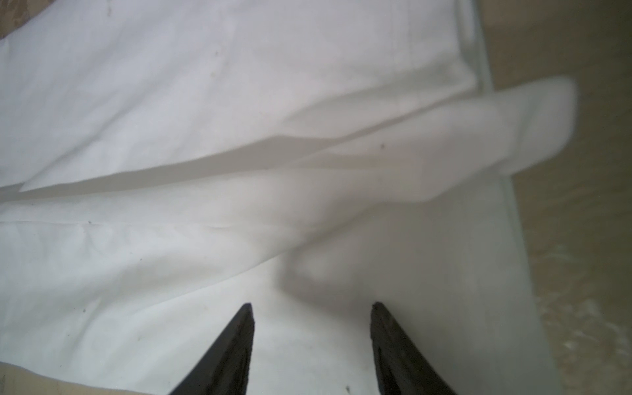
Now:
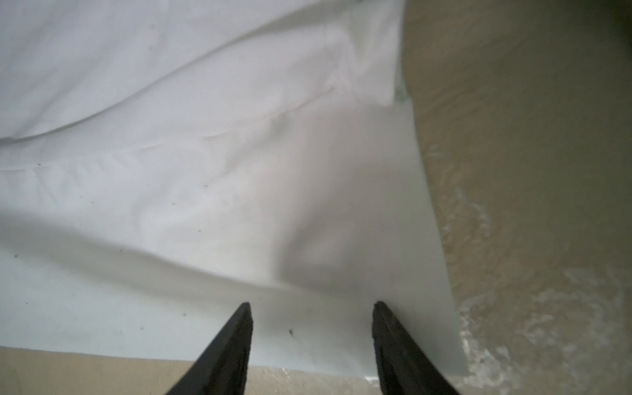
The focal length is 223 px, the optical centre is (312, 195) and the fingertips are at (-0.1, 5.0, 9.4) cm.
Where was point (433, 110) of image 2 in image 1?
[562, 205]
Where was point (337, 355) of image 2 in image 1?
out of view
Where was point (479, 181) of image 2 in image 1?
[619, 296]
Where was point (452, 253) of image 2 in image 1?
[574, 376]
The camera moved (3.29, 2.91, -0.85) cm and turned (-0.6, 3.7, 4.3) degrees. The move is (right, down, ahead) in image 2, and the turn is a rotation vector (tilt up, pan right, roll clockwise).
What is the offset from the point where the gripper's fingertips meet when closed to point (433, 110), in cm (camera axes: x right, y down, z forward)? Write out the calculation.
Same point in image 1: (562, 205)
Lens distortion: small
Corrected for the turn = (562, 205) rotated by (0.6, -3.7, -4.3) degrees = (532, 185)
Shift in x = 532 − 433 = 99 px
Pixels from centre = 532 − 312 = 220 px
Depth = (focal length × move right − pixels from centre × move ahead) / shift = (223 × 3.29 − 220 × (-0.85)) / 99 = (733.67 − (-187)) / 99 = 920.67 / 99 = 9.3 cm
Right of the camera ≈ 5.1 cm
Down from the camera ≈ -3.3 cm
From the fingertips = (right, down, depth) − fingertips = (5.1, -3.3, 9.3) − (-0.1, 5.0, 9.4) = (5.2, -8.3, -0.1) cm
Between the fingers? no
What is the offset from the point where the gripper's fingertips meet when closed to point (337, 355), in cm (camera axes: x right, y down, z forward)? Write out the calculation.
Same point in image 1: out of view, so can't triangulate
Depth by eye ≈ 11.0 cm
Right of the camera ≈ 1.2 cm
Down from the camera ≈ 7.5 cm
From the fingertips = (right, down, depth) − fingertips = (1.2, 7.5, 11.0) − (-0.1, 5.0, 9.4) = (1.3, 2.5, 1.6) cm
Between the fingers? no
